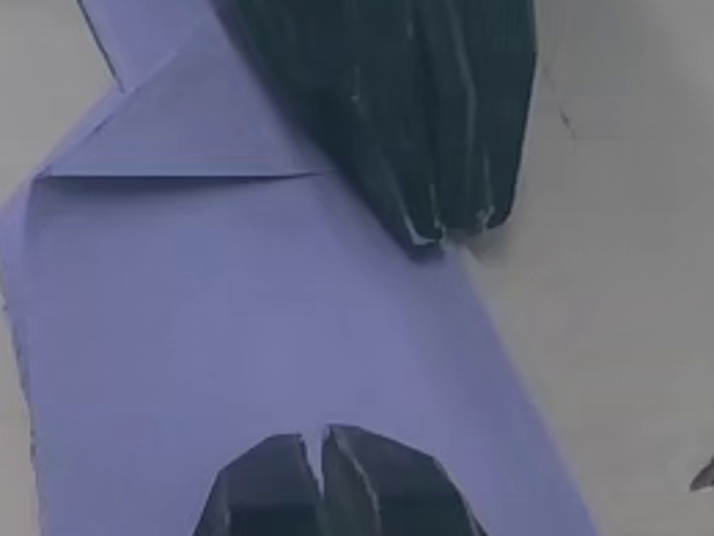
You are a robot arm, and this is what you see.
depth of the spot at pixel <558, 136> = 132 millimeters
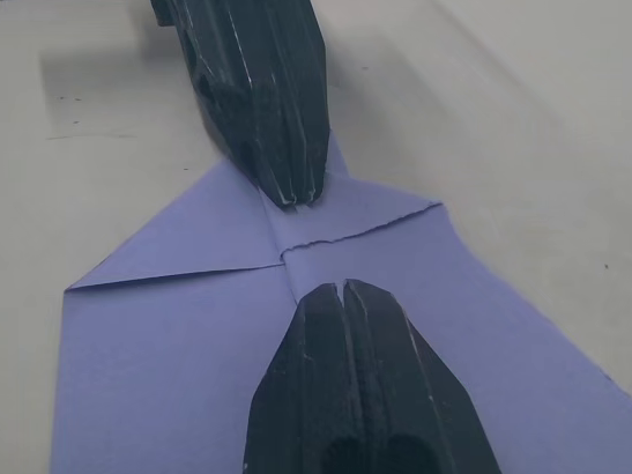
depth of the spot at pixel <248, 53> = 107 millimeters
